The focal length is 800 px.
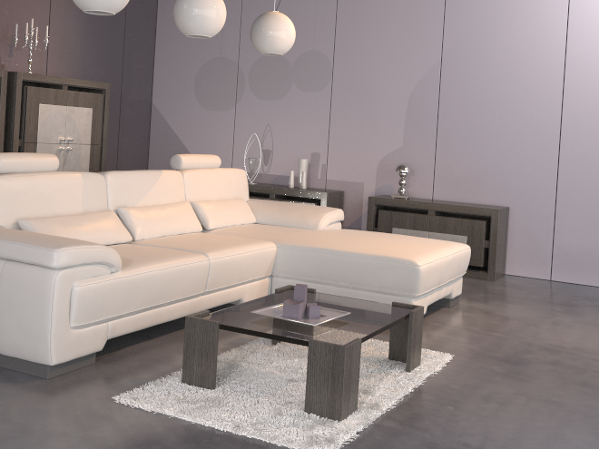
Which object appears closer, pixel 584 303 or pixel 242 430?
pixel 242 430

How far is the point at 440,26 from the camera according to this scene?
21.9ft

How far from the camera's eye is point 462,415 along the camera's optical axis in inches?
125

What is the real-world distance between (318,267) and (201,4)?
5.34ft

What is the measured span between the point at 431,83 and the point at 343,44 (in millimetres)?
900

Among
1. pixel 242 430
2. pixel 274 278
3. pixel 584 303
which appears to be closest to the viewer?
pixel 242 430

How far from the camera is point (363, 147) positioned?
708 centimetres

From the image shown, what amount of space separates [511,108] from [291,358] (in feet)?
11.8

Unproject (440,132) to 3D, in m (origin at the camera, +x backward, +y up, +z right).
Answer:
(-6.76, 0.77, 1.19)

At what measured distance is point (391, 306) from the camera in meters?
3.77

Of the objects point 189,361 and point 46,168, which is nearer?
point 189,361

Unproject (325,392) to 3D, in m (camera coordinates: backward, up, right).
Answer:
(-3.01, -0.61, 0.09)

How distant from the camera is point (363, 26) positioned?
699 cm

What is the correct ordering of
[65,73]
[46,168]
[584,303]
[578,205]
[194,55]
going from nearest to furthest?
[46,168]
[584,303]
[578,205]
[65,73]
[194,55]

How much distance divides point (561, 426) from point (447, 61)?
4147 millimetres

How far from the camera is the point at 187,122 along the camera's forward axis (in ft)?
25.9

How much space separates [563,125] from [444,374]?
3.30 metres

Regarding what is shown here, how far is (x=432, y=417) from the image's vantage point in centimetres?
313

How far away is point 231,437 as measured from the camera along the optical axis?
280cm

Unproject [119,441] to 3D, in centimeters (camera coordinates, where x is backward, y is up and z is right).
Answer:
(-270, -70, -59)

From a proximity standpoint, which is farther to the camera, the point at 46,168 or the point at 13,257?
the point at 46,168

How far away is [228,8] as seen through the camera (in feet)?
24.9

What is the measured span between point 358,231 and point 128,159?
10.8 feet
